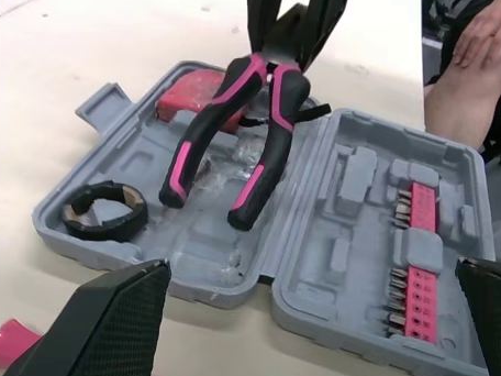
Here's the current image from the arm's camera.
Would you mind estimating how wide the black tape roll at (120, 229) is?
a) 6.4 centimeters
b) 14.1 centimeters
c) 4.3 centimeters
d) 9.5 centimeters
c) 4.3 centimeters
